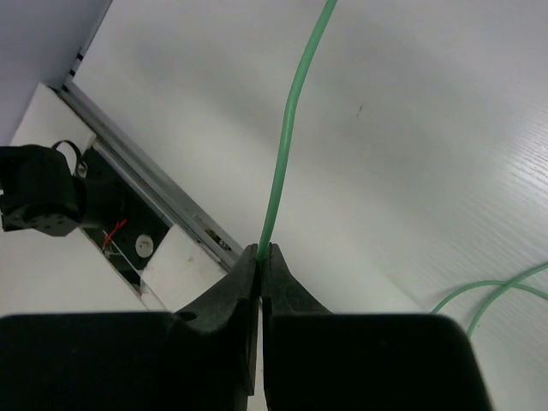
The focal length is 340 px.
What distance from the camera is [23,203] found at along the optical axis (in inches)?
12.50

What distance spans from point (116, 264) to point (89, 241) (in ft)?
0.21

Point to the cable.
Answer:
(291,112)

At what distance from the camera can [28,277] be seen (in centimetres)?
54.0

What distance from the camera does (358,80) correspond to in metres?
0.33

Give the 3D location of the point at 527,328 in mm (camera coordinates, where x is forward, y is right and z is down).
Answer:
(254, 191, 91)

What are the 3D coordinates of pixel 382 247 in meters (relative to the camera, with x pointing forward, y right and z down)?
(0.305, 0.096, 0.035)

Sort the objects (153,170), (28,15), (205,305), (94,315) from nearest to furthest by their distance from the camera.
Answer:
(94,315) < (205,305) < (153,170) < (28,15)

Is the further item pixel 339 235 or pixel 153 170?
pixel 153 170

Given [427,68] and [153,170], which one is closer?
[427,68]

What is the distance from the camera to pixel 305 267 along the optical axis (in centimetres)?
33.7

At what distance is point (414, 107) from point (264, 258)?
24.5cm

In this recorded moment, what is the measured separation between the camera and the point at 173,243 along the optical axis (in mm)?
410

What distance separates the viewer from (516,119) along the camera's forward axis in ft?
0.88

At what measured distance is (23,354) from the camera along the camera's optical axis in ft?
0.10

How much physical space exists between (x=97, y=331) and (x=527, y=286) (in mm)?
310

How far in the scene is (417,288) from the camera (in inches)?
11.41

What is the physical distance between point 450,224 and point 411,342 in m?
0.28
